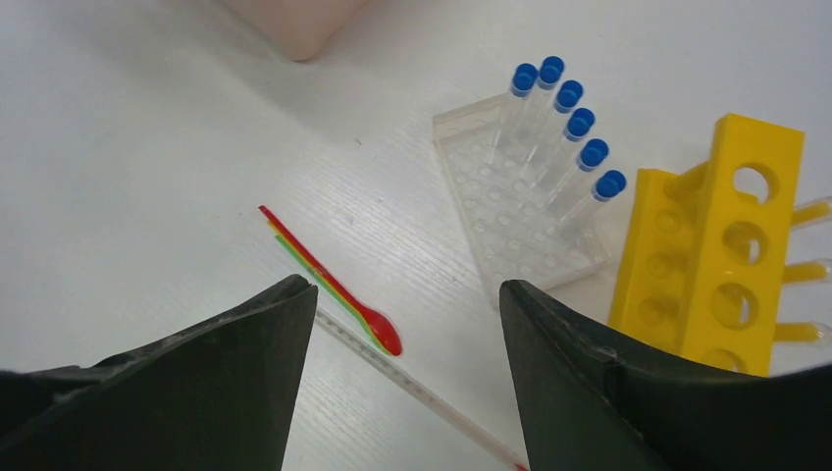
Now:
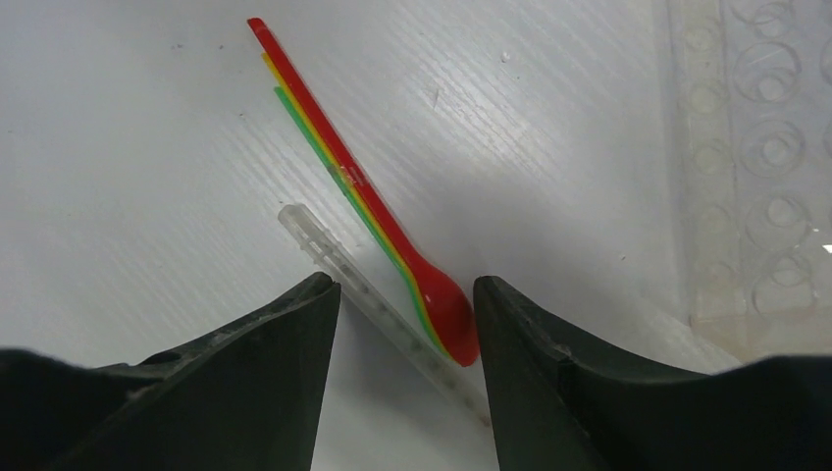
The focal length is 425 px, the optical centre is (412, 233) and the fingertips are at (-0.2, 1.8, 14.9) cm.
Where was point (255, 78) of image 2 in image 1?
[262, 232]
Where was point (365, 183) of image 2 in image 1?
[328, 273]
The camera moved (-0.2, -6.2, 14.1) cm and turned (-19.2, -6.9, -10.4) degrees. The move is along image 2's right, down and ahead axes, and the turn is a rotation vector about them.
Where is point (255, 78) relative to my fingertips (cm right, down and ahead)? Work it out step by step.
Match in image 1: (262, 232)
Lens distortion: small
Without the rotation = (262, 232) rotated by (19.2, 6.9, 10.4) degrees = (325, 63)
Parallax in x = 325 − 255 = 70 px
Pixels from centre = 325 − 412 = -87 px
Depth = (focal length × move right − pixels from centre × move ahead) / parallax = (425 × (-0.2) − (-87) × 14.1) / 70 = (-85 − (-1226.7)) / 70 = 1141.7 / 70 = 16.3 cm
Right of the camera = (x − centre x) × depth / focal length = (255 − 412) × 16.3 / 425 = -6.0 cm
Down from the camera = (y − centre y) × depth / focal length = (78 − 233) × 16.3 / 425 = -5.9 cm
Offset = (right, down, depth) − fingertips = (-6.0, -5.9, 16.3) − (-0.2, 1.8, 14.9) = (-5.8, -7.7, 1.4) cm
Between the fingers? no
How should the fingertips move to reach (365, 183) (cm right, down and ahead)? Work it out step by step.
Match in image 1: (328, 273)
Lens distortion: small
Without the rotation = (328, 273) rotated by (19.2, 6.9, 10.4) degrees = (386, 118)
Parallax in y = 118 − 183 = -65 px
Pixels from centre = 118 − 233 = -115 px
Depth = (focal length × move down − pixels from centre × move ahead) / parallax = (425 × (-6.2) − (-115) × 14.1) / (-65) = (-2635 − (-1621.5)) / (-65) = -1013.5 / (-65) = 15.6 cm
Right of the camera = (x − centre x) × depth / focal length = (365 − 412) × 15.6 / 425 = -1.7 cm
Down from the camera = (y − centre y) × depth / focal length = (183 − 233) × 15.6 / 425 = -1.8 cm
Offset = (right, down, depth) − fingertips = (-1.7, -1.8, 15.6) − (-0.2, 1.8, 14.9) = (-1.5, -3.6, 0.7) cm
Between the fingers? no
